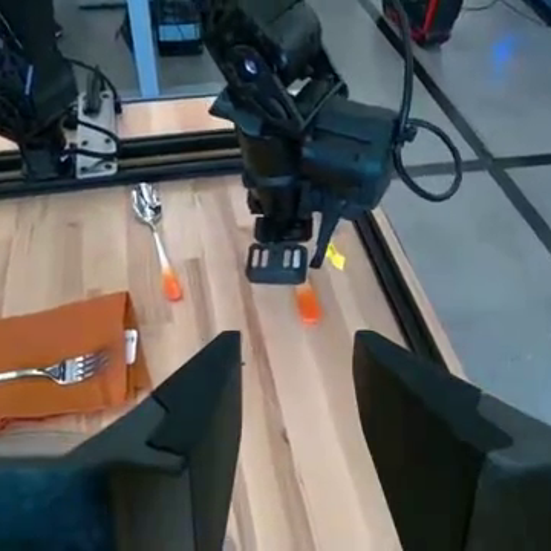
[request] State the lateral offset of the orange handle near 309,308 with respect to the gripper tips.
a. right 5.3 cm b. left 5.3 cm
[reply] a.
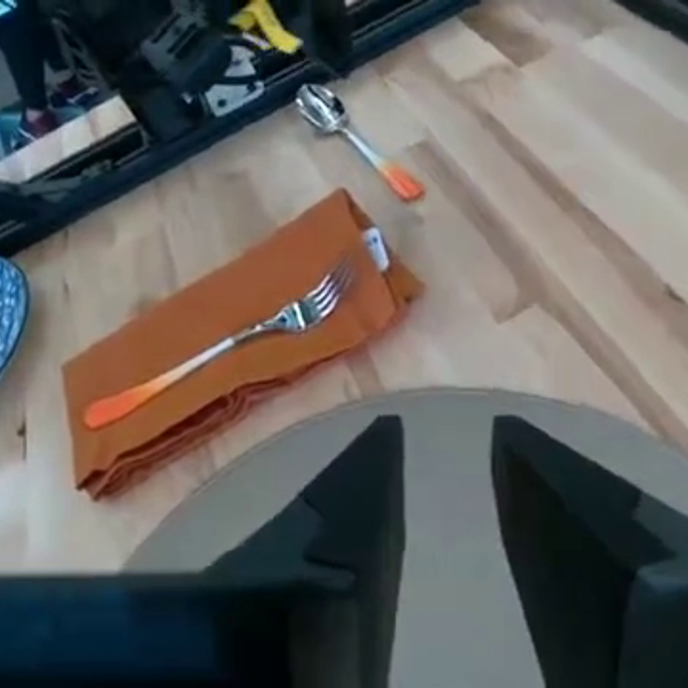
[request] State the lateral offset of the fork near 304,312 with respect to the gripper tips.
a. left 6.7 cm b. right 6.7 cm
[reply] a.
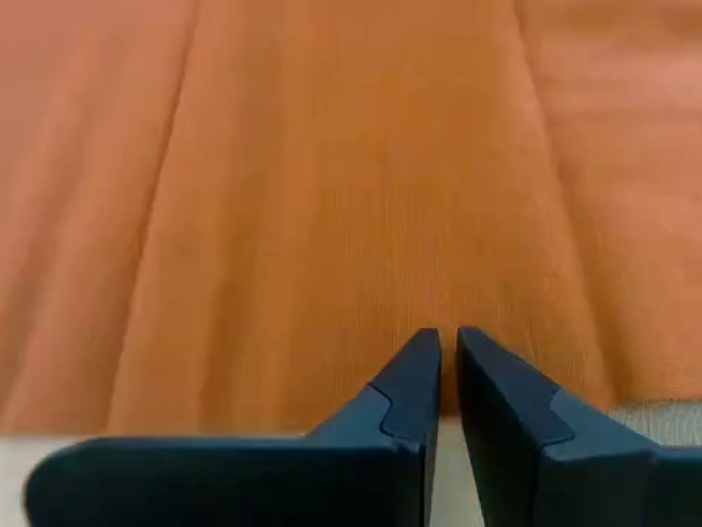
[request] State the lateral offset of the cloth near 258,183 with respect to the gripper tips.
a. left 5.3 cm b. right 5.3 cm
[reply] a.
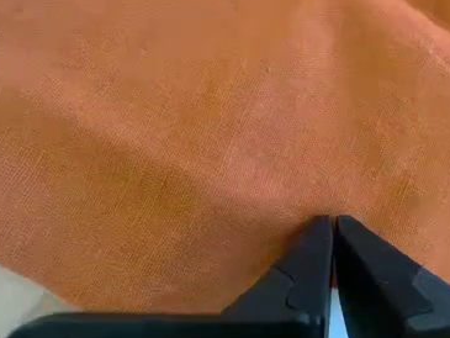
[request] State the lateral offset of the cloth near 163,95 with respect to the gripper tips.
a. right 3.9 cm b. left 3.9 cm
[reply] b.
